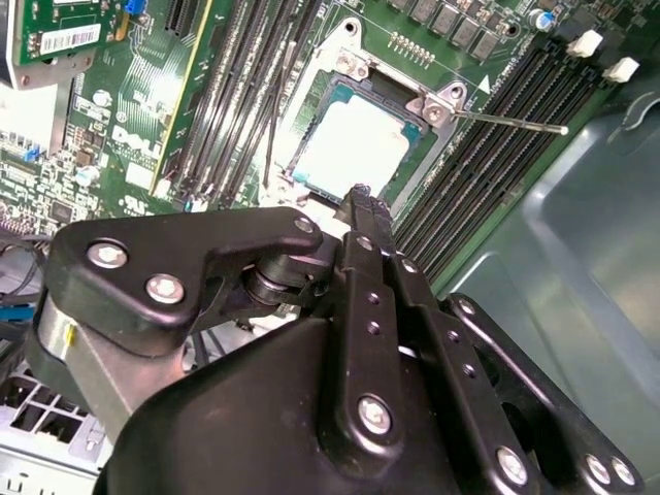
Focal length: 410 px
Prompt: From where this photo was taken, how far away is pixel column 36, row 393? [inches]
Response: 9.6 in.

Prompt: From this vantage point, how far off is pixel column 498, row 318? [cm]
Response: 19.7 cm.

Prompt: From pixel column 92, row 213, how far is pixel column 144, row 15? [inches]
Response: 4.5 in.

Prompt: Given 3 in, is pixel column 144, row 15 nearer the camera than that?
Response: No.

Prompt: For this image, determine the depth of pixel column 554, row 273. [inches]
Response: 7.0 in.

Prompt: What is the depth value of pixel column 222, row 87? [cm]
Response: 18.9 cm.

